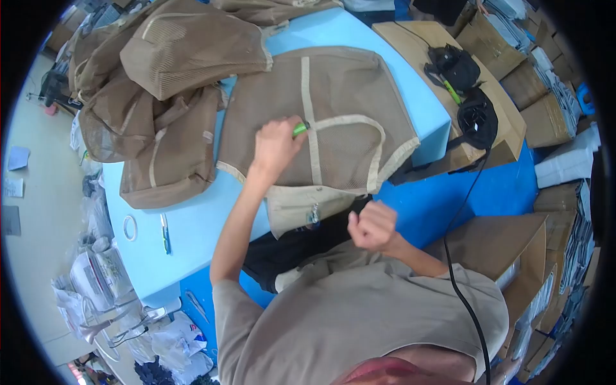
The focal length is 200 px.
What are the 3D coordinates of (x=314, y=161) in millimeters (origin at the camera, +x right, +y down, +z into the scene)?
(21, -78, 440)

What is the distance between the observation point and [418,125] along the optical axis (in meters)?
0.429

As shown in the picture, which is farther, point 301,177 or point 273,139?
point 301,177

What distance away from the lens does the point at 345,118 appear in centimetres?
41.5

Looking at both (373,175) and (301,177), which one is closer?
(373,175)

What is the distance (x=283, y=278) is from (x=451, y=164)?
2.192 feet

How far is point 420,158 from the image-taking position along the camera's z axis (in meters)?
0.663

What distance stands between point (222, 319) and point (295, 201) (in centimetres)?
28.4

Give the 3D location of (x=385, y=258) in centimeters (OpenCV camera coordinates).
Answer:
(24.1, 18.8, 53.1)

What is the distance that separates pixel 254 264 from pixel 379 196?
2.912 feet

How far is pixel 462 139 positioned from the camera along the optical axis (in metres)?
0.445

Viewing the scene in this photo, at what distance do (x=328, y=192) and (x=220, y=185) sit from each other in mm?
271

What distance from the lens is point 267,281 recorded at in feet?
1.927

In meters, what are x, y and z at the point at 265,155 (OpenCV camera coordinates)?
(-0.075, -0.076, 0.361)

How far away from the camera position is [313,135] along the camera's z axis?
44.0 cm

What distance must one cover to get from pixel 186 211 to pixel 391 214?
0.508 m

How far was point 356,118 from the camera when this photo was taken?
1.377ft

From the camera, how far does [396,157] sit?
0.419 m

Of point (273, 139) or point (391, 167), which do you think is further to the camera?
point (391, 167)

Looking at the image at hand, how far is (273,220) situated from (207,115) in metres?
0.312

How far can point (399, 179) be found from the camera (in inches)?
38.65
